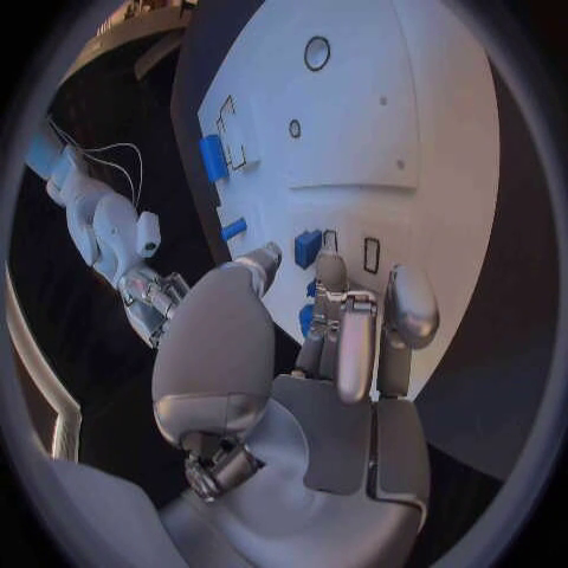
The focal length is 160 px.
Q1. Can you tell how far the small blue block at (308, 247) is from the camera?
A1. That's 12.1 centimetres.

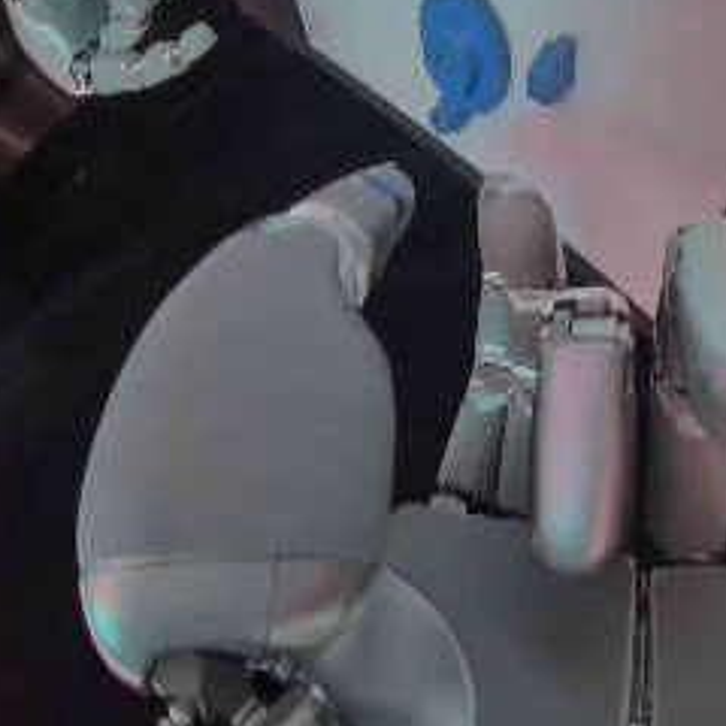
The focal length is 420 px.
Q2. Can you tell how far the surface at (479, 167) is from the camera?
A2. That's 27.2 centimetres.

